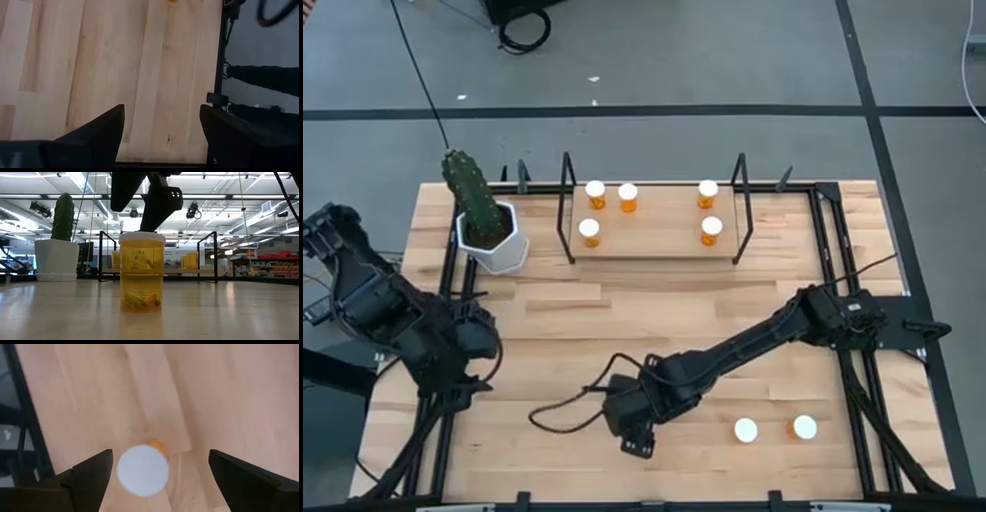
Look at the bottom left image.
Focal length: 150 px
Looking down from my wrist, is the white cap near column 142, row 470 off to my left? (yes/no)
yes
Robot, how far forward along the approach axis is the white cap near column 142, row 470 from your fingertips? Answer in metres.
0.011 metres
